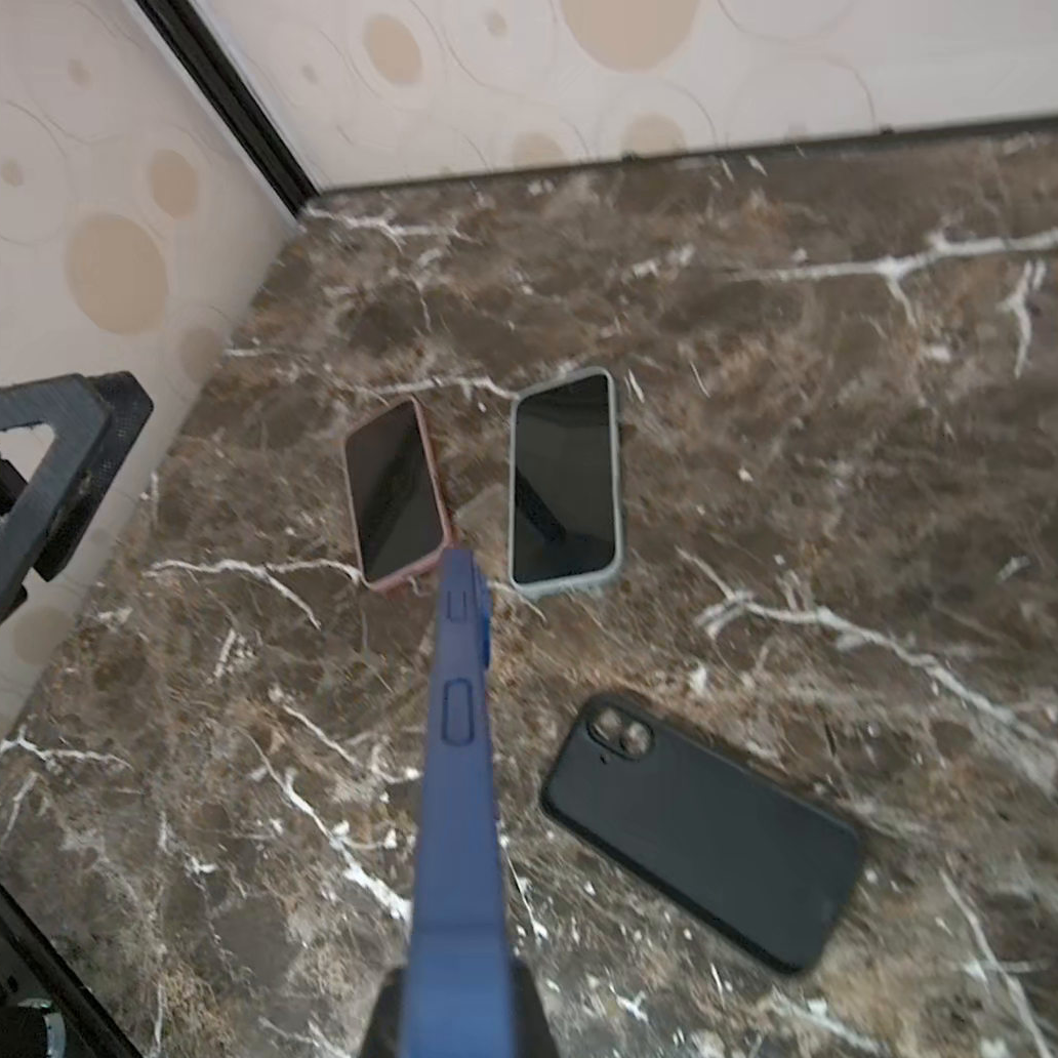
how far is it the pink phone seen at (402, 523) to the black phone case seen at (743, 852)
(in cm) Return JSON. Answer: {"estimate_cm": 30.3}
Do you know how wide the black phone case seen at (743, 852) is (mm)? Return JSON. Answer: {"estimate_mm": 71}
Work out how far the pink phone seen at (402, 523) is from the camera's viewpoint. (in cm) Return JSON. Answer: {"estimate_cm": 50.8}
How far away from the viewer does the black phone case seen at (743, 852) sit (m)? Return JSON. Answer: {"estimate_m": 0.333}
